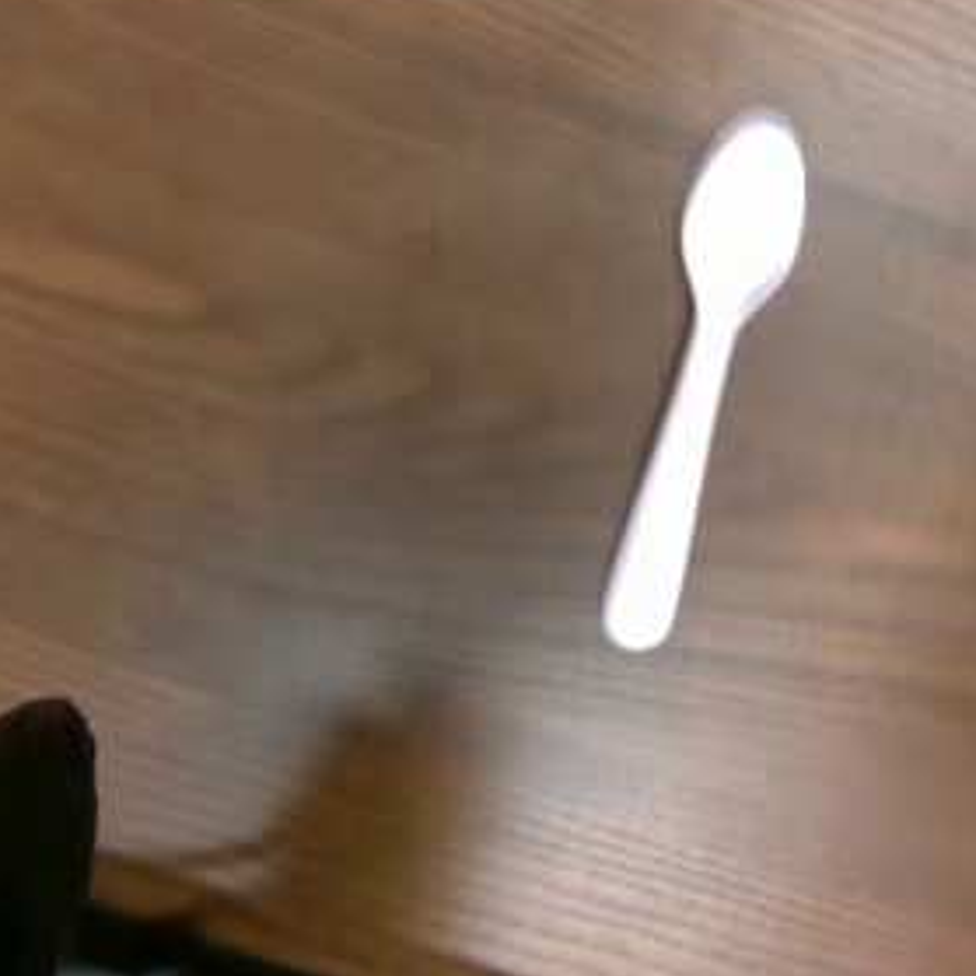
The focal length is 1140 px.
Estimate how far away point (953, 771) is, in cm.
35.8
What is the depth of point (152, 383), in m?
0.336
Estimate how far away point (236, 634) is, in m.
0.350
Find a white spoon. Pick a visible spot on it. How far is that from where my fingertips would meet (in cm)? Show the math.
Where the fingertips would meet: pixel (647, 759), depth ~ 9.5 cm
White spoon: pixel (750, 183), depth ~ 32.0 cm
Forward = object depth - fingertip depth = 32.0 - 9.5 = 22.5 cm
Right of the fingertips ~ 2.7 cm
Down from the fingertips ~ -8.2 cm
Distance = sqrt(forward**2 + right**2 + down**2) = sqrt(22.5**2 + 2.7**2 + (-8.2)**2) = 24.1 cm
